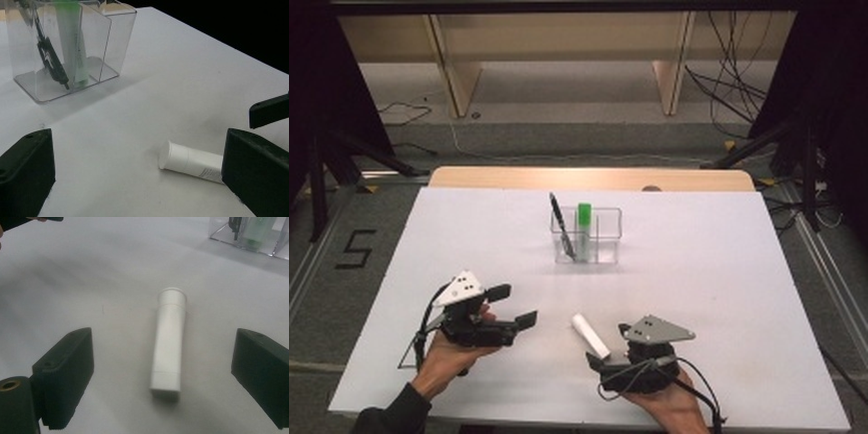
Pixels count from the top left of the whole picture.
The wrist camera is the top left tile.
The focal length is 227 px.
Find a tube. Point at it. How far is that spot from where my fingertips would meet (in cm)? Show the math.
Where the fingertips would meet: at (140, 140), depth ≈ 11.4 cm
Tube: at (191, 159), depth ≈ 19.7 cm
Forward = object depth − fingertip depth = 19.7 − 11.4 = 8.3 cm
Right of the fingertips ≈ 5.2 cm
Down from the fingertips ≈ 2.3 cm
Distance = √(forward² + right² + down²) = √(8.3² + 5.2² + 2.3²) = 10.1 cm
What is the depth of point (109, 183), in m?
0.187
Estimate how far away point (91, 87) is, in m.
0.281
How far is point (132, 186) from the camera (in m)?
0.189
